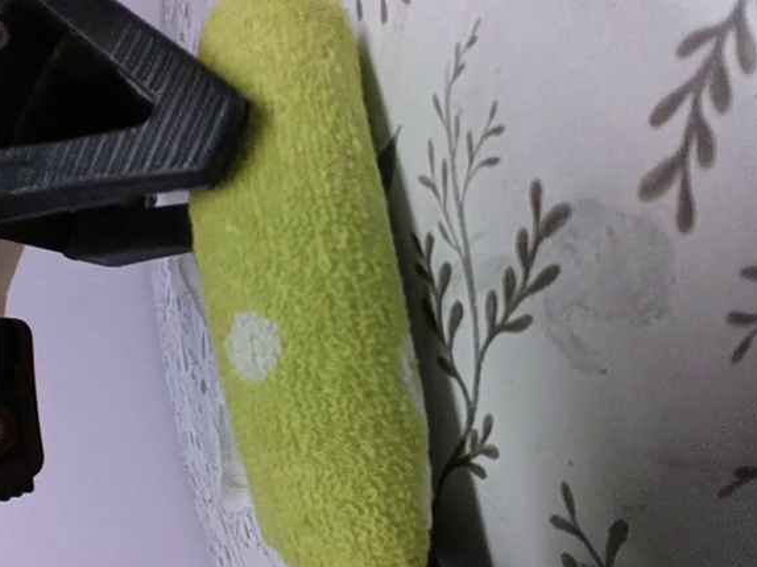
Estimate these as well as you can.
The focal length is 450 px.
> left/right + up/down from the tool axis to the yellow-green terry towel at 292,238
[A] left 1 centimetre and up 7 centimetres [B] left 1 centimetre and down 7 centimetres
A
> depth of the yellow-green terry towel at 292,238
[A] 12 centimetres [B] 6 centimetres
B
